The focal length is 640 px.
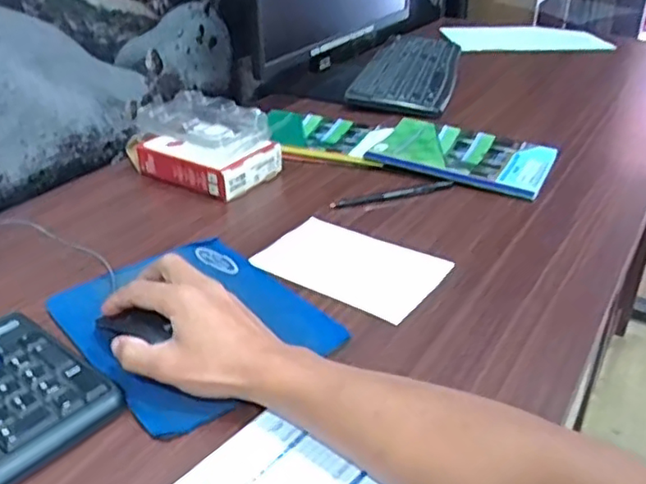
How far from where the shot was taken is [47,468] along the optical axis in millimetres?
389

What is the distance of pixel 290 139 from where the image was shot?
89.6 centimetres

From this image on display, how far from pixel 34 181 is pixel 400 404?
0.584 m

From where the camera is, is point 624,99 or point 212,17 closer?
point 212,17

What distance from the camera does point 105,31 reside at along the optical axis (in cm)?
79.5

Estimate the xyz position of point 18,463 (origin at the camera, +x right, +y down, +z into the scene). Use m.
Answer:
(-0.186, 0.136, 0.383)

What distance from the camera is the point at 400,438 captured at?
360 mm

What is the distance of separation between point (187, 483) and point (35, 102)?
1.763ft

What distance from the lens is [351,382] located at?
1.277ft

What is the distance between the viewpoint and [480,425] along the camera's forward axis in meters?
0.349

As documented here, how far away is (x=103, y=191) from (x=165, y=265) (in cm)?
34.0

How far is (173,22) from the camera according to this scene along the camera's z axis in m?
0.894

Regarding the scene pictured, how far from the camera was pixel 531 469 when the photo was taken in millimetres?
319

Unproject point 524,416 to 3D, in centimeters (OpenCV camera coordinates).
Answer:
(11.1, 9.6, 35.9)

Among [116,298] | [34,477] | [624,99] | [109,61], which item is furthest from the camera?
[624,99]

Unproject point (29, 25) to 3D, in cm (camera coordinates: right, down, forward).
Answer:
(-32.9, -24.4, 70.3)

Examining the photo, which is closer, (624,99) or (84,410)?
(84,410)

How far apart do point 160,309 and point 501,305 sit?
30.6cm

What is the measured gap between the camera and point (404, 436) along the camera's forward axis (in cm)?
35.9

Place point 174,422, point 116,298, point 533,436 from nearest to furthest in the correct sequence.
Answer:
point 533,436, point 174,422, point 116,298

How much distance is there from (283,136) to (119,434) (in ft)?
1.857

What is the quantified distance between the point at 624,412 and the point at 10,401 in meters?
1.428

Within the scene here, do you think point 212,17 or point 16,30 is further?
point 212,17
